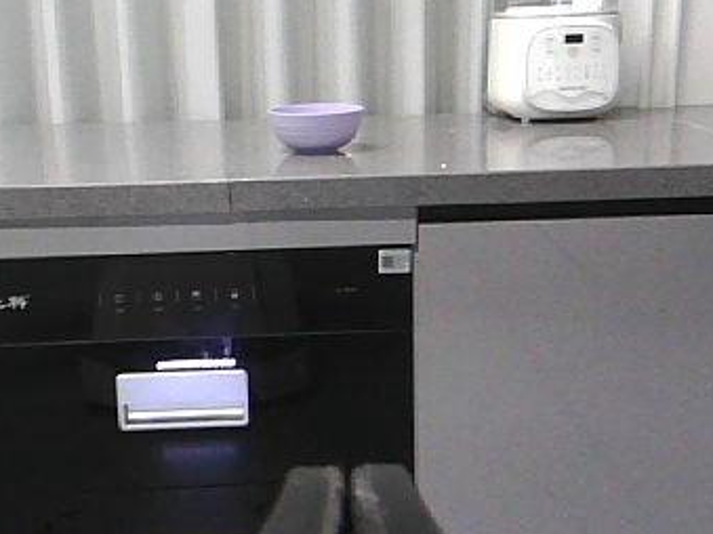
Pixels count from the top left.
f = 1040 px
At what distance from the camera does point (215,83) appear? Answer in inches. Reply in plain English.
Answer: From the viewpoint of this photo, point (215,83) is 72 inches away.
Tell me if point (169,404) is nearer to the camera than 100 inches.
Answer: yes
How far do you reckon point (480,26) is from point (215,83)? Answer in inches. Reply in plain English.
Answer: As the crow flies, point (480,26) to point (215,83) is 19 inches.
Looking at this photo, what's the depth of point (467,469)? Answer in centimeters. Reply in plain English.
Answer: Measured from the camera, point (467,469) is 135 centimeters away.
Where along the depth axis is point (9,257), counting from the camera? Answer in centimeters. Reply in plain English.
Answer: The range from the camera to point (9,257) is 125 centimeters.
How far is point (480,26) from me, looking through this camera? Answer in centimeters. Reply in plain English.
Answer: The distance between the lens and point (480,26) is 182 centimeters.
